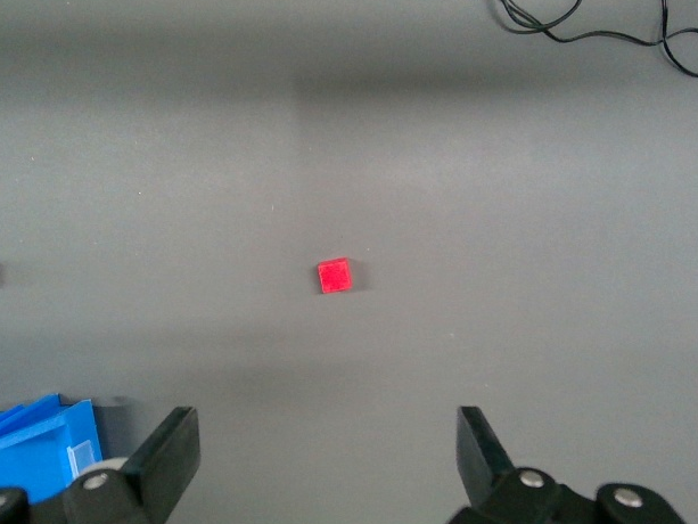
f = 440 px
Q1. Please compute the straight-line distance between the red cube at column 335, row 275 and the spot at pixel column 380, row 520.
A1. 36.6 centimeters

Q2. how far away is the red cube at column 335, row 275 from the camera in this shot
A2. 57.0 centimeters

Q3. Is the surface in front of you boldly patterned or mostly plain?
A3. The surface is mostly plain grey, with a few tiny pale specks.

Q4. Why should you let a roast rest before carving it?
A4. Resting helps the meat hold on to its juices when it is cut.

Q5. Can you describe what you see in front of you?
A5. I see a plain grey surface with a small red cube near the middle. A blue object sits at the lower left, and a thin black cable curls in at the upper right. Two black gripper fingers show along the bottom edge.

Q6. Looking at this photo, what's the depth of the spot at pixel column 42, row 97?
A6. 57.1 centimeters

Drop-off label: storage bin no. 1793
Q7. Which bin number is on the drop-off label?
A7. Bin no. 1793.

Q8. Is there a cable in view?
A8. Yes, a thin dark cable is in view at the upper right.

